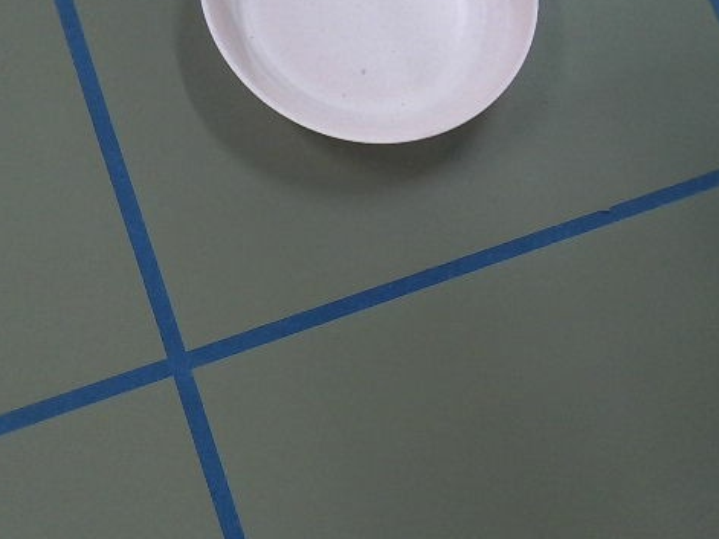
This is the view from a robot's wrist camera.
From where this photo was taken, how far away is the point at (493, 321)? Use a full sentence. The camera depth at the point at (493, 321) is 41.6 centimetres.
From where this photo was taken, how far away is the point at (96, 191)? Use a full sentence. The camera depth at the point at (96, 191) is 40.0 centimetres.
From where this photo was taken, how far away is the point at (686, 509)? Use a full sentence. The camera depth at the point at (686, 509) is 41.2 centimetres.
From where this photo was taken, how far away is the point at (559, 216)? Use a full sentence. The camera depth at the point at (559, 216) is 43.2 centimetres.
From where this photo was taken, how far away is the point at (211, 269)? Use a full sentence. The camera depth at the point at (211, 269) is 40.1 centimetres.
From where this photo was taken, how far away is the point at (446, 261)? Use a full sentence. The camera depth at the point at (446, 261) is 41.8 centimetres.
